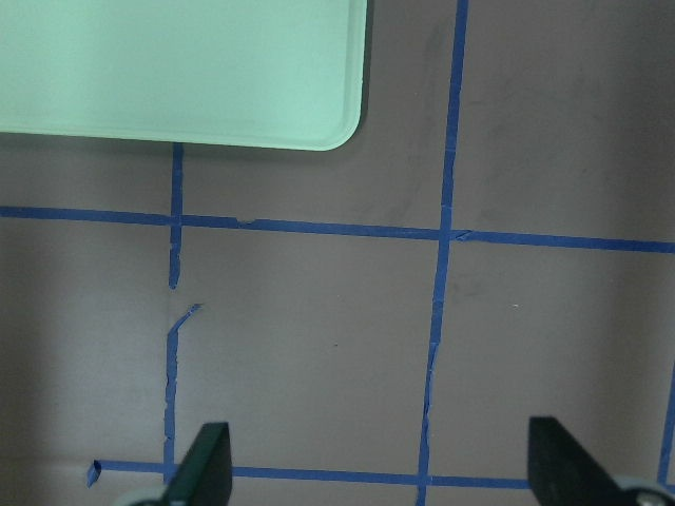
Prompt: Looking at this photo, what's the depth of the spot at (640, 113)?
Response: Estimated at 434 mm.

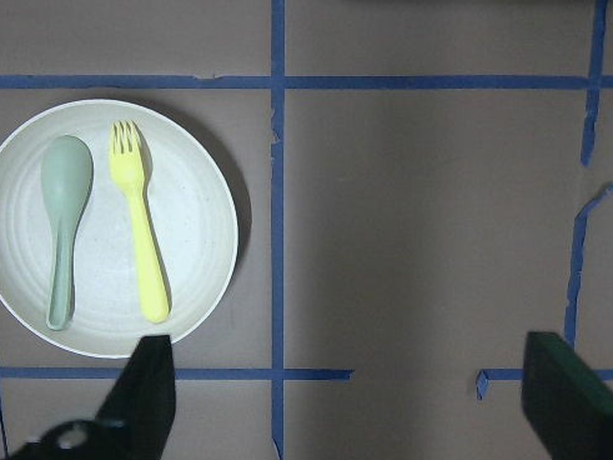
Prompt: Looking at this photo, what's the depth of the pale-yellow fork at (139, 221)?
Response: Estimated at 448 mm.

